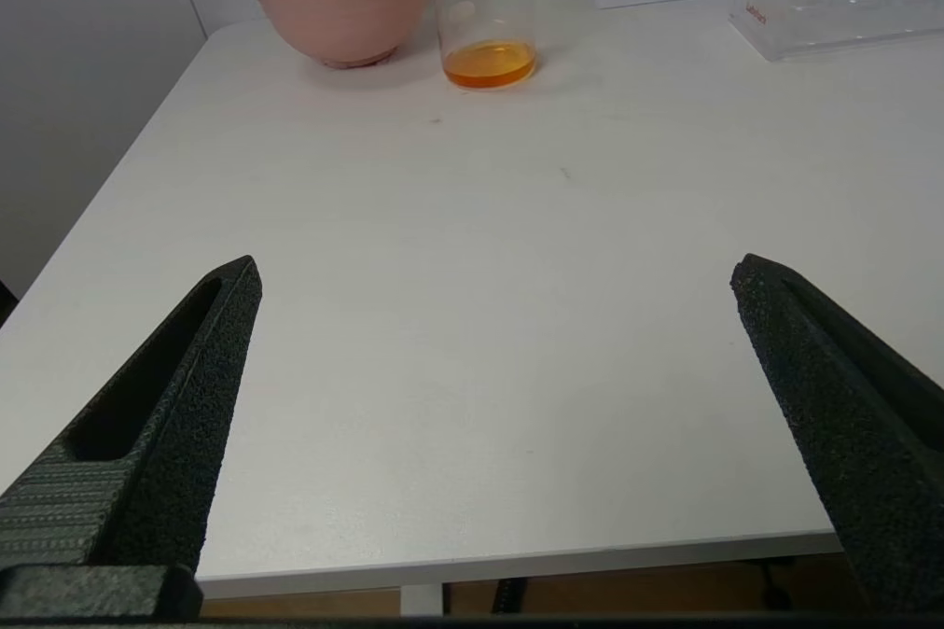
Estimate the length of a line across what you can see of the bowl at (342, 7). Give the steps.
True size: about 12.7 cm
Opposite edges: (266, 14), (423, 14)
Apparent size = 423 - 266 = 157 px
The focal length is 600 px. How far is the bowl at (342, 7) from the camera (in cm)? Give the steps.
Distance = focal length * true size / apparent size = 600 * 12.7 / 157 = 48.5 cm
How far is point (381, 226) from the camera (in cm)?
35.1
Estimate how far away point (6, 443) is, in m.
0.278
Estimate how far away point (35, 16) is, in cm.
62.8
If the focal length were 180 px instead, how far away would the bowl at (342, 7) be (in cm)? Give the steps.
Distance = focal length * true size / apparent size = 180 * 12.7 / 157 = 14.6 cm
